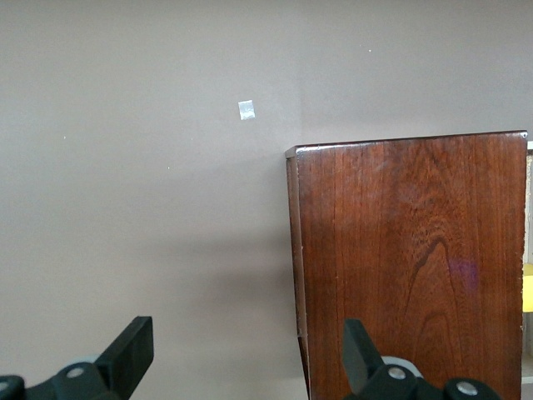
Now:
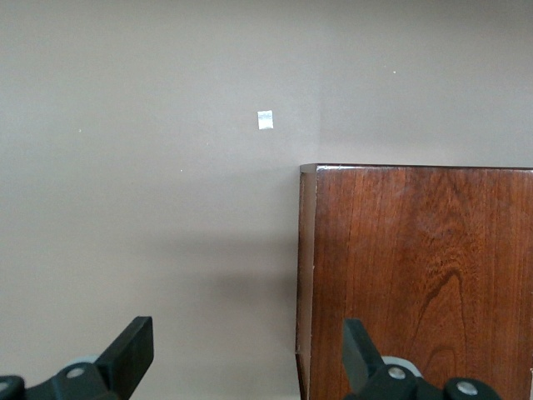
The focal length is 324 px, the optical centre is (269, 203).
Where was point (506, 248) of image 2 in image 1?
[488, 212]
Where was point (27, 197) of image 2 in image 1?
[19, 208]
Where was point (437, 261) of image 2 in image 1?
[422, 230]
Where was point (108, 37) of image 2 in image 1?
[83, 42]
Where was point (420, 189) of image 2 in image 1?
[399, 162]
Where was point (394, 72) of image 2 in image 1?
[369, 50]
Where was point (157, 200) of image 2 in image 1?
[148, 199]
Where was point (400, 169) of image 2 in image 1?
[377, 144]
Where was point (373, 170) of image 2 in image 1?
[351, 147]
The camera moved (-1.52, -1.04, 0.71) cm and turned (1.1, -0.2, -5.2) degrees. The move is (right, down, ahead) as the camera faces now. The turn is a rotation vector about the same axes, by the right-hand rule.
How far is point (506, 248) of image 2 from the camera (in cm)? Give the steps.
Same point in image 1: (488, 212)
Lens distortion: small
Without the rotation = (488, 212) rotated by (-1.1, 0.2, 5.2) degrees = (488, 238)
Parallax in x = 488 - 506 = -18 px
Pixels from centre = 488 - 269 = 219 px
Depth = (focal length * move right - pixels from centre * move ahead) / parallax = (324 * (-1.52) - 219 * 0.71) / (-18) = (-492.48 - 155.49) / (-18) = -647.97 / (-18) = 36.0 cm
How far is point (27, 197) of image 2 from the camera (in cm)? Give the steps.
Same point in image 1: (19, 208)
Lens distortion: small
Without the rotation = (19, 208) rotated by (-1.1, 0.2, 5.2) degrees = (21, 192)
Parallax in x = 21 - 27 = -6 px, too small to triangulate
Estimated depth ~ 55.1 cm
